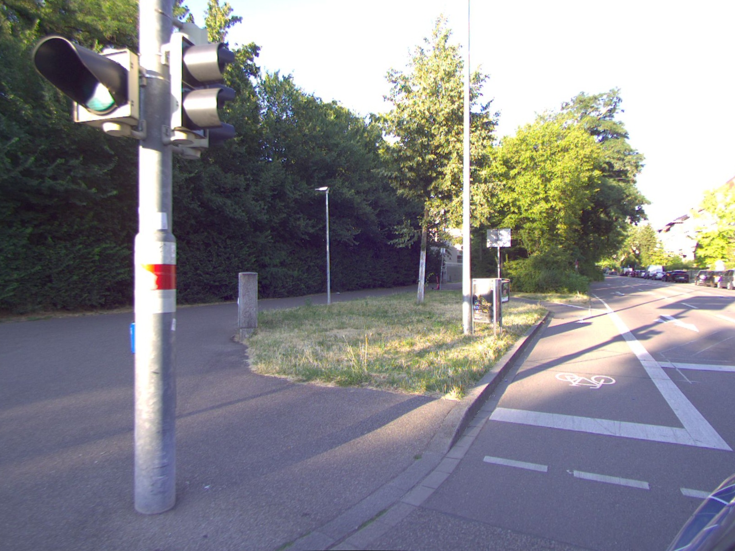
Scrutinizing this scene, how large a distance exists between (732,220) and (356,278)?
66.8 meters

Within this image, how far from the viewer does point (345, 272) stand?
2928 cm

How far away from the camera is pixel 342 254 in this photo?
1169 inches

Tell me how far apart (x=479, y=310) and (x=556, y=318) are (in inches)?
259

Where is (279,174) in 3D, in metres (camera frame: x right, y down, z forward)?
(-4.00, -4.39, 20.45)

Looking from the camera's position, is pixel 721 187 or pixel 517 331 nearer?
pixel 517 331

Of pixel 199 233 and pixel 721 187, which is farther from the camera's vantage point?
pixel 721 187

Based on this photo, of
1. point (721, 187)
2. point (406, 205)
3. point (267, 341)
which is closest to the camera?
point (267, 341)

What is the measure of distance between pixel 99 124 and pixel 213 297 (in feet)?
57.0

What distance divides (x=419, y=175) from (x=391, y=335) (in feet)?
28.7

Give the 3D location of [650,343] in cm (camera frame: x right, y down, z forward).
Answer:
(590, 137, 966)

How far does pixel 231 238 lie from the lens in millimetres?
20139

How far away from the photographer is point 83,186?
1437 centimetres

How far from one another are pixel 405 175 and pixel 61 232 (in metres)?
11.2

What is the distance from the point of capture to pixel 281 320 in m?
11.7

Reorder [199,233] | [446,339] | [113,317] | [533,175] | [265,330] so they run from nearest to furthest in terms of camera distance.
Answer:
[446,339]
[265,330]
[113,317]
[199,233]
[533,175]

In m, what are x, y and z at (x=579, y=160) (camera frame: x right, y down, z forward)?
(13.17, -6.88, 28.57)

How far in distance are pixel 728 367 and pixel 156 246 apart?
16.4 m

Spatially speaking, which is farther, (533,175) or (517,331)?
(533,175)

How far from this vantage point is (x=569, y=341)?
9.90 meters

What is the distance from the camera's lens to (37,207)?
1442 cm

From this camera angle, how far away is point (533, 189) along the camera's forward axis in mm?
30179

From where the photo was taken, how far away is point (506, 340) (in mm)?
9089
